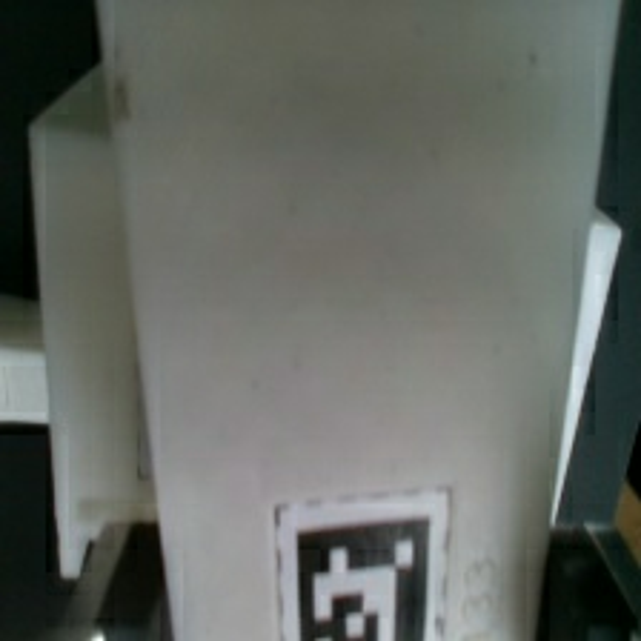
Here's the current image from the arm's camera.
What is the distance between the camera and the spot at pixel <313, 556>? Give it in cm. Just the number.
6.7

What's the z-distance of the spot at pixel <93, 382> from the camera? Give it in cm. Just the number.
10.1

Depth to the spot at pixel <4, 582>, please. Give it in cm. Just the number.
25.6

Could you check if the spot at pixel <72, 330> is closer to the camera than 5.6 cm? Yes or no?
No.

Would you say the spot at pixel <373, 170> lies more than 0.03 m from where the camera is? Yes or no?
Yes.

